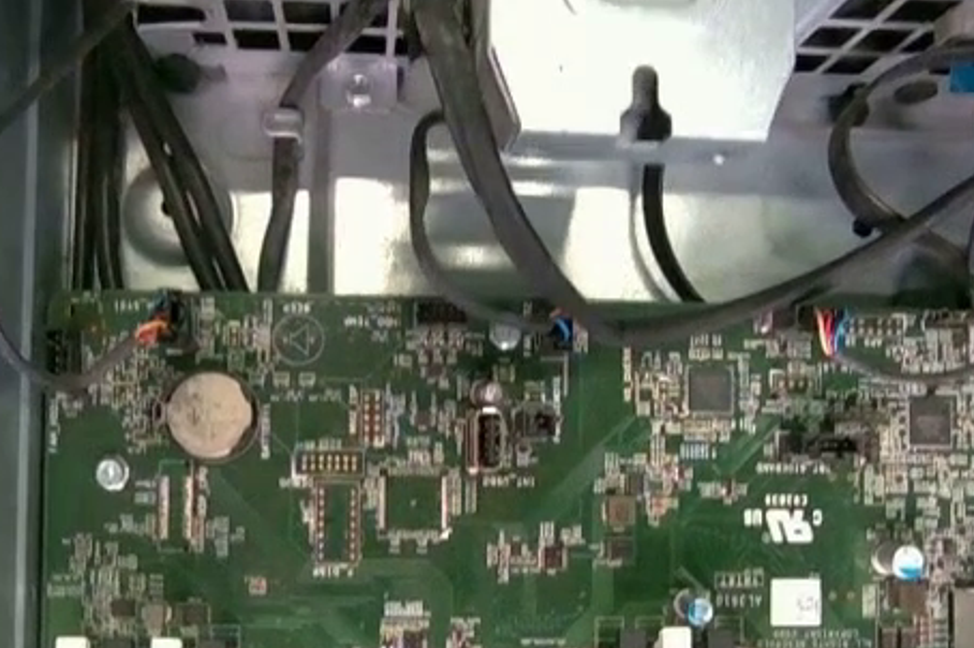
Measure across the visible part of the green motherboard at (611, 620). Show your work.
Actual size ≈ 22.6 cm
Endpoints: (43, 620), (968, 620)
Apparent size = 968 − 43 = 925 px
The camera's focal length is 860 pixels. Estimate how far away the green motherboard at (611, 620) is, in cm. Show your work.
Depth = focal length × actual size / apparent size = 860 × 22.6 / 925 = 21.0 cm
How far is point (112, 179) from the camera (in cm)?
21.9
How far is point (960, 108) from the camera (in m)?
0.23
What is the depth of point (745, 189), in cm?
22.8
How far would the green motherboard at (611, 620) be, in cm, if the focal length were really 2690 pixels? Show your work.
Depth = focal length × actual size / apparent size = 2690 × 22.6 / 925 = 65.7 cm
